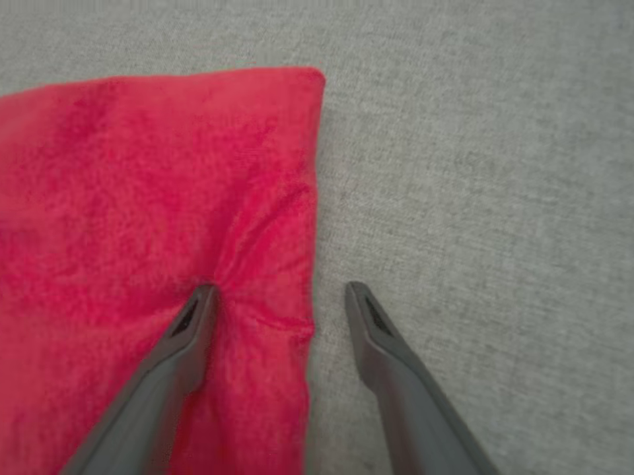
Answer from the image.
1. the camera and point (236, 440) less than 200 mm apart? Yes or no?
Yes.
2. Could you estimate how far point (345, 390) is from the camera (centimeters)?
Around 9.3 cm.
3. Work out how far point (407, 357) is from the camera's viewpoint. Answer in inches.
Close to 3.0 in.
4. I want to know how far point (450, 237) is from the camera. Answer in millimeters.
About 106 mm.
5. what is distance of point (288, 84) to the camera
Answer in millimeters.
Maybe 110 mm.
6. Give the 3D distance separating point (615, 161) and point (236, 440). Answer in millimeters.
It's about 139 mm.
